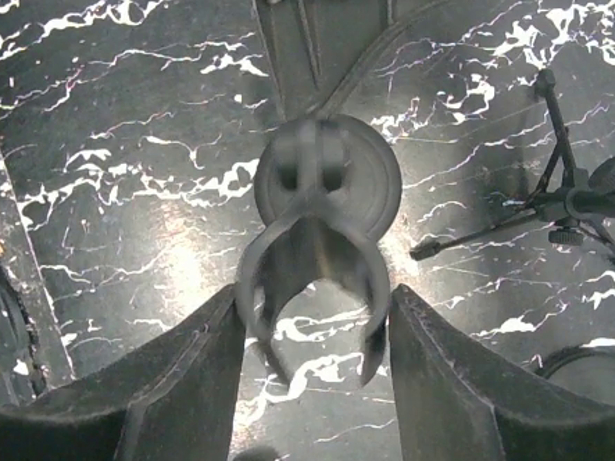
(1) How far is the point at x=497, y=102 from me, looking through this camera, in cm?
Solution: The depth is 43.1 cm.
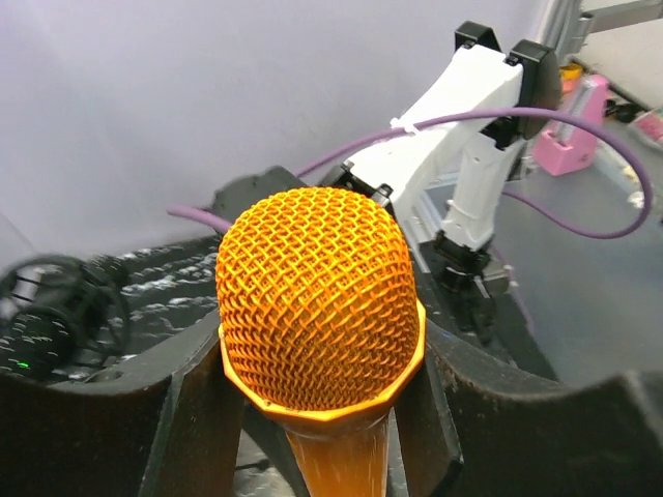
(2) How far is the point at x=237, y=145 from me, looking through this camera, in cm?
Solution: The depth is 75.1 cm.
